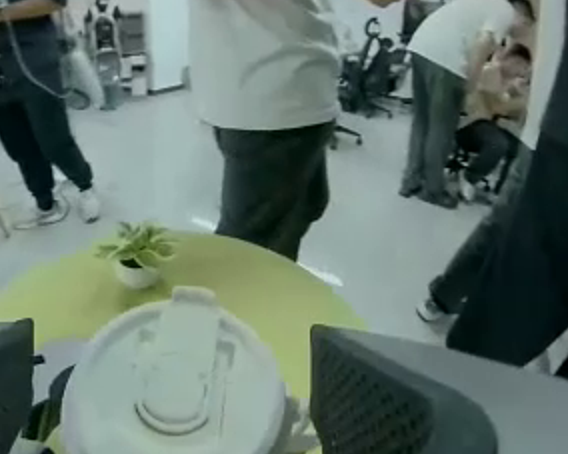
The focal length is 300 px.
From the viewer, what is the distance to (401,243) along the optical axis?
1.806 meters

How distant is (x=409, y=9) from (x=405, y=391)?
581.7cm

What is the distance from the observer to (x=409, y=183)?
222.7 centimetres

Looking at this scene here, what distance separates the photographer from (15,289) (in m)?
0.283

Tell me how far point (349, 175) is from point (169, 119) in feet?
6.649

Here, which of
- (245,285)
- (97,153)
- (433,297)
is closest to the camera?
(245,285)

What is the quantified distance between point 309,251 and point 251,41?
1.281 m

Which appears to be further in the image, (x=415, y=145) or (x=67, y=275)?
(x=415, y=145)

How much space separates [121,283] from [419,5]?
570.8cm

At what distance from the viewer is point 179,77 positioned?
4383mm

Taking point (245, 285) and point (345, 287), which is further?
point (345, 287)

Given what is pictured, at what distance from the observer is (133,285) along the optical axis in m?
0.335

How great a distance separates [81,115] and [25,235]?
7.976ft

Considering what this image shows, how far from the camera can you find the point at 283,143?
49.1cm

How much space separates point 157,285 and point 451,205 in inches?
92.24

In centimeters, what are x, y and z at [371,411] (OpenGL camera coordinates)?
(2.3, -4.4, -7.2)

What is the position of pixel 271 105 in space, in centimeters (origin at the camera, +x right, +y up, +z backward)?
(-1.3, 18.8, -45.4)

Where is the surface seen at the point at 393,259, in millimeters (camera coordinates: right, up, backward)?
(575, -171, -1673)

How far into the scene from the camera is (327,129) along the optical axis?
53.6 centimetres

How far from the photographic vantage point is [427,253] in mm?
1762

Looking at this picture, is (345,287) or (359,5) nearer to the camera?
(345,287)

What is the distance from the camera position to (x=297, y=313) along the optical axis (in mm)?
384

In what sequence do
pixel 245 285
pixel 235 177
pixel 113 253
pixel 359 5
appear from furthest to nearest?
pixel 359 5 → pixel 235 177 → pixel 245 285 → pixel 113 253
